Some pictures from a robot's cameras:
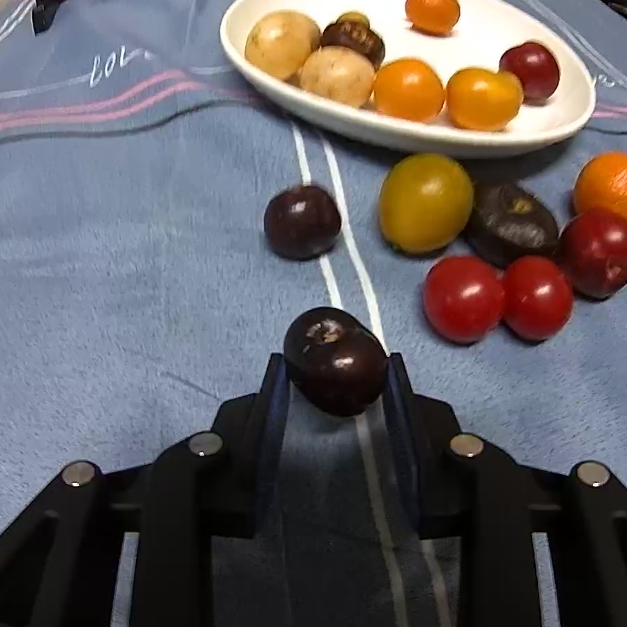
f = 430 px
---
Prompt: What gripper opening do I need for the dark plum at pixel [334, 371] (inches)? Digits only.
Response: 1.2

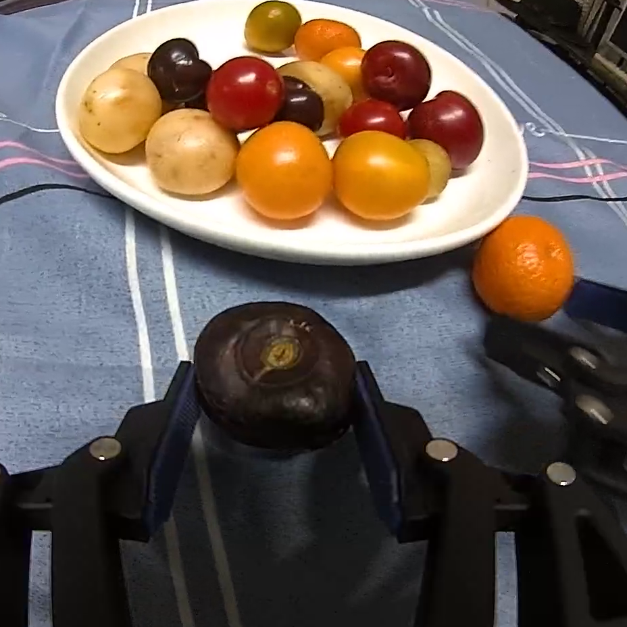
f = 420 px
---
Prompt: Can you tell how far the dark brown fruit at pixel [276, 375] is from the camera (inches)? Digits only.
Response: 4.1

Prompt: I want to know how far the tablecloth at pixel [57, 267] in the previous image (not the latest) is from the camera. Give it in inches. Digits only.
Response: 6.3

